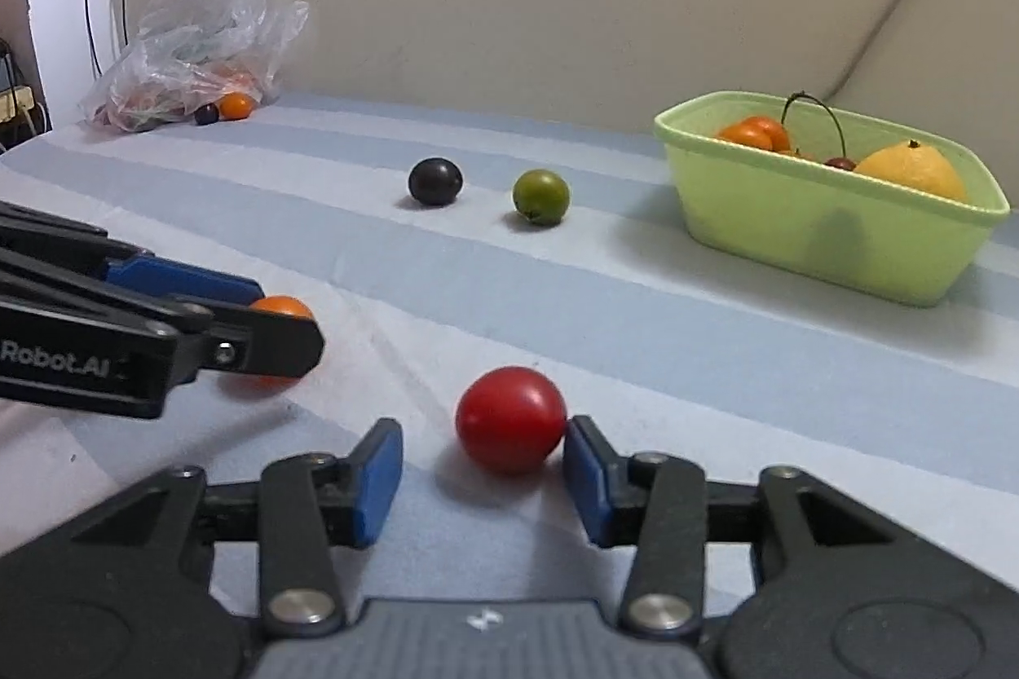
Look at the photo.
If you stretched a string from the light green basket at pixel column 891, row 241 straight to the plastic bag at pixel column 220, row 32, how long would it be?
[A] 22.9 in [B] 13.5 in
A
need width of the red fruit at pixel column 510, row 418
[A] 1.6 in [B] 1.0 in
B
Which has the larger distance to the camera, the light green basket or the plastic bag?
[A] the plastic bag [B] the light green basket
A
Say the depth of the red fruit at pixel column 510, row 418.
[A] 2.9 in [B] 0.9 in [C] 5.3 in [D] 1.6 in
C
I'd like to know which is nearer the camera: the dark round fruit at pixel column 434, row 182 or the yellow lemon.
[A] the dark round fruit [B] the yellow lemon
B
